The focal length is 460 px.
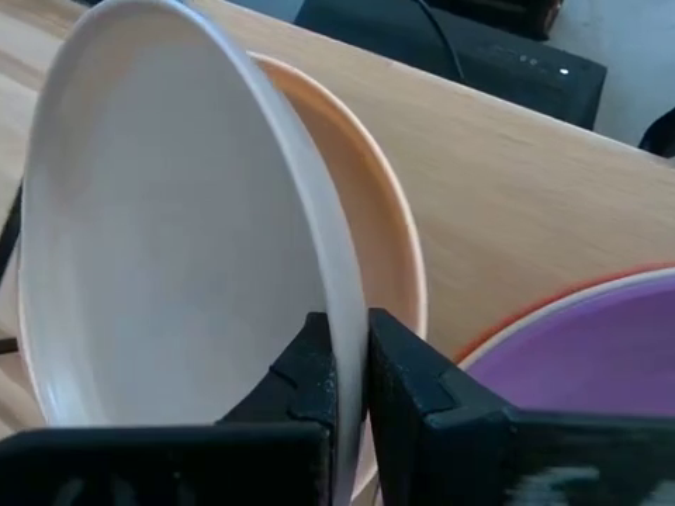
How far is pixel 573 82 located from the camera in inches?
25.25

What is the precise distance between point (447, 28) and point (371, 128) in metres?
0.59

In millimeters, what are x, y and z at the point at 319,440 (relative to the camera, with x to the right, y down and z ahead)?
(-1, 14, 35)

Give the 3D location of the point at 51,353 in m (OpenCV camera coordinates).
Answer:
(-0.120, 0.042, 0.182)

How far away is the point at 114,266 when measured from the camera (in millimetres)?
172

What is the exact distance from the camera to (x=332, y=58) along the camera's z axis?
7.63 inches

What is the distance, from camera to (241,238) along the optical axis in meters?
0.13

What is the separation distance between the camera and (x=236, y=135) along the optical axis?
0.400 feet

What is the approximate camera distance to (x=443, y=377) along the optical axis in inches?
2.87

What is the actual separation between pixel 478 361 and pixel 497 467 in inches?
3.61

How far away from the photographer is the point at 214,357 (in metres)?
0.15

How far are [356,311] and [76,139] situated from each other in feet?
0.47

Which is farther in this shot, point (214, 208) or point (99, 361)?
point (99, 361)

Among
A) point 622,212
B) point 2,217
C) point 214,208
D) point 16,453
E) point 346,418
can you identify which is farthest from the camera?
point 2,217

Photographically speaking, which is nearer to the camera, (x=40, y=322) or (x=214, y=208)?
(x=214, y=208)

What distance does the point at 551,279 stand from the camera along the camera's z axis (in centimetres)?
16.9

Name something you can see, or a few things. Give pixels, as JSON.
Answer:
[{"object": "peach plate", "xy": [387, 224]}]

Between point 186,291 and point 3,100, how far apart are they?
447mm
